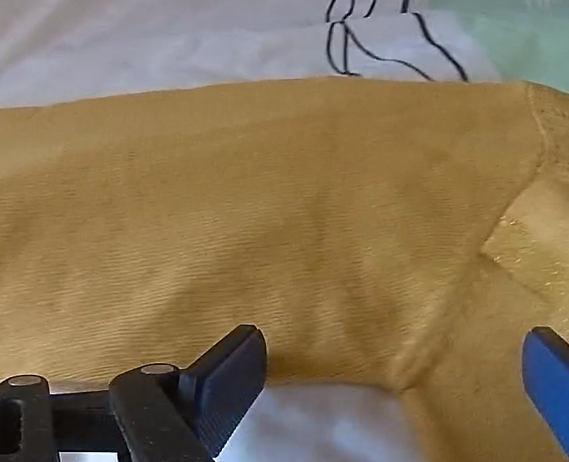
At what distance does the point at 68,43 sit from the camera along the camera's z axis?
249 mm

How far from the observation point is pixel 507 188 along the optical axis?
8.17 inches

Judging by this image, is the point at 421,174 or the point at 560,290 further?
the point at 421,174

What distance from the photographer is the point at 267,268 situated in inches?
6.89

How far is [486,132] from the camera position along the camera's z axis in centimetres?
22.8

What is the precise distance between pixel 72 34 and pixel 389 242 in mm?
172

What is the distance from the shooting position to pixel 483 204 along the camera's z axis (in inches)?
7.92

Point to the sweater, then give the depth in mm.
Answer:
(159, 245), 177 mm

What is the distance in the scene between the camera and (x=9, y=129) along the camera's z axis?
0.671 ft

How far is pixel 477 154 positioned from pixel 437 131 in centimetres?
1.8

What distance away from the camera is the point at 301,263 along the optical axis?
177 mm

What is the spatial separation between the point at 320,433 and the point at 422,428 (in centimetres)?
2.6

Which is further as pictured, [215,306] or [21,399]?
[215,306]

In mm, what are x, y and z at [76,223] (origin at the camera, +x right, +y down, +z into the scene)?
(-64, -2, 179)

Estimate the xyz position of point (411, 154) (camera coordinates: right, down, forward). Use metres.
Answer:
(0.046, -0.028, 0.214)

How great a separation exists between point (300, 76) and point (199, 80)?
42 millimetres

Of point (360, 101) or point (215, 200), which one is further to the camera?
point (360, 101)

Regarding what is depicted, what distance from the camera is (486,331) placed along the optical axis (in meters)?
0.168
